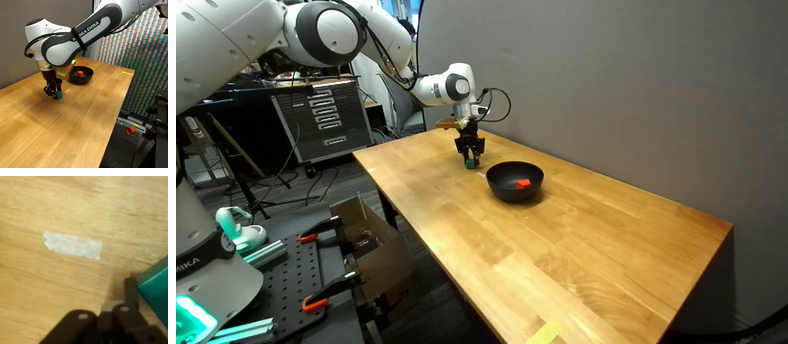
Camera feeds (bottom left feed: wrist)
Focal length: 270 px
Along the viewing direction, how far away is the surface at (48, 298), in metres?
It's about 0.20 m away.

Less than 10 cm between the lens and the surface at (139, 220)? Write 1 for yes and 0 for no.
0

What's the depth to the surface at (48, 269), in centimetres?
Somewhere near 20 cm.

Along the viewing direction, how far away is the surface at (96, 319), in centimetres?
12 cm from the camera.

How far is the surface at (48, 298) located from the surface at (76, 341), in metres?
The distance is about 0.10 m.

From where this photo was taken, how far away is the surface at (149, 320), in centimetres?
17 cm, roughly.

